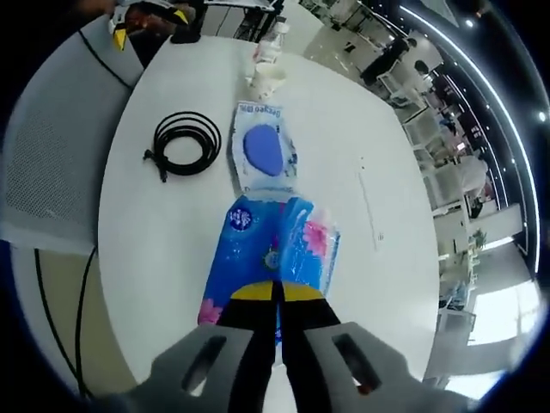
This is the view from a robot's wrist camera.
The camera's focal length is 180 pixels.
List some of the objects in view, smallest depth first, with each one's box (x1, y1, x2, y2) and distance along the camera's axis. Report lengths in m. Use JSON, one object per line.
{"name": "coiled black cable", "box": [144, 111, 221, 182], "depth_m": 0.292}
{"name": "white paper cup", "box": [249, 62, 286, 102], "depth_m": 0.301}
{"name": "blue white packet", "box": [231, 101, 297, 193], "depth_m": 0.335}
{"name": "white chair", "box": [377, 60, 412, 107], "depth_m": 1.786}

